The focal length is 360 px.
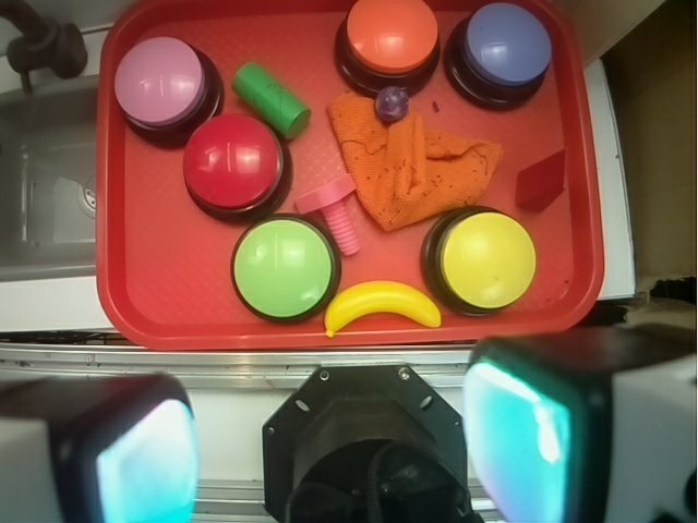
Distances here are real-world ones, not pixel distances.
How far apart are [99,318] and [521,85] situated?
0.393 meters

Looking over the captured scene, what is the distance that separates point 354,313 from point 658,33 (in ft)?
1.111

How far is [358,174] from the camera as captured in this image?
281 millimetres

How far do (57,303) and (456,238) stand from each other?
1.097ft

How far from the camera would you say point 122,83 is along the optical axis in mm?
267

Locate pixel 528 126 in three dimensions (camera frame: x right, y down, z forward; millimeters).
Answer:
(168, -120, 298)

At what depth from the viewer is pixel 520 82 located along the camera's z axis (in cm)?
26.6

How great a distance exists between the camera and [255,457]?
28.8 centimetres

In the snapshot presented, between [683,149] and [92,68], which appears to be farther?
[92,68]

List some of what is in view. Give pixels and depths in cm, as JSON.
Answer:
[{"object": "banana", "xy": [382, 306], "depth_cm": 27.3}, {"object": "red block", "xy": [542, 180], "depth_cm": 26.7}, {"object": "purple button", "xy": [502, 46], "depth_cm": 26.4}, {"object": "orange cloth", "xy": [420, 163], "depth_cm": 25.6}, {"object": "green cylinder", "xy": [271, 98], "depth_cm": 27.0}, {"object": "small glossy dark purple ball", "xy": [392, 104], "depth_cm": 26.8}]

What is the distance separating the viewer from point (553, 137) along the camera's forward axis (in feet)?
0.979

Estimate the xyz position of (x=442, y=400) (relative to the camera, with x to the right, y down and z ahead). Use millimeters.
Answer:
(84, 101, 270)

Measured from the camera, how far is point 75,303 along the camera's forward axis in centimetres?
29.6

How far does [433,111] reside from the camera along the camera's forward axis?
0.295 m

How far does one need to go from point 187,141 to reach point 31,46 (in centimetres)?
16.8

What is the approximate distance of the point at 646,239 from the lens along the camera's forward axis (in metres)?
0.290
